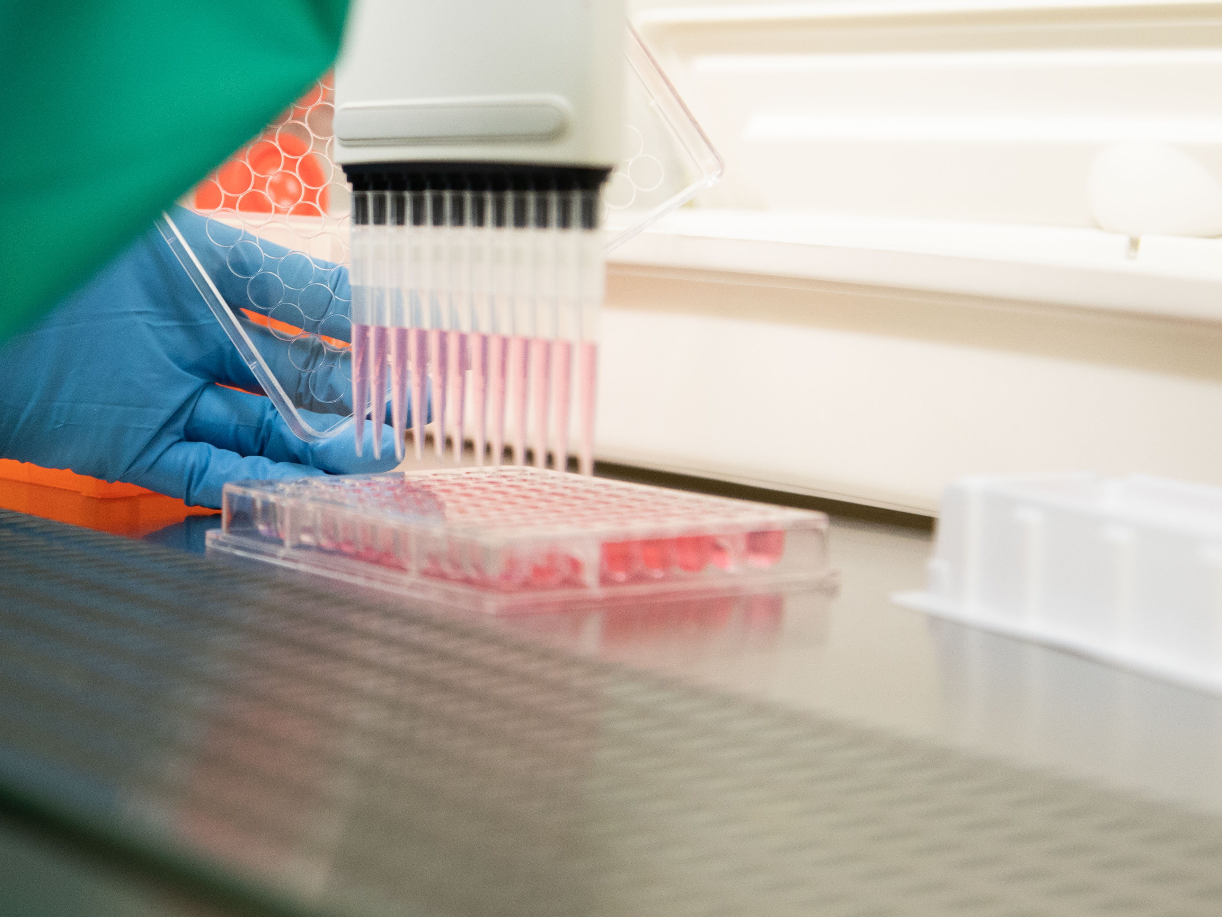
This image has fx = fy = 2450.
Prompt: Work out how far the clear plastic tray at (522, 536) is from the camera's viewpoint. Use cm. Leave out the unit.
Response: 48.2

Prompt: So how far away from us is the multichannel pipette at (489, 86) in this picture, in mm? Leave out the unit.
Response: 482

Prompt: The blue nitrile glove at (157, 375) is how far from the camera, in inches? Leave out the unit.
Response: 24.1

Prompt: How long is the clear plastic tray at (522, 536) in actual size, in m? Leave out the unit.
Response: 0.127

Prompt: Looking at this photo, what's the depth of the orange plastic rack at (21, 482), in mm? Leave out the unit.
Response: 645

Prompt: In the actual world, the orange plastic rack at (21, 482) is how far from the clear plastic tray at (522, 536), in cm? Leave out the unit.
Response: 20.8

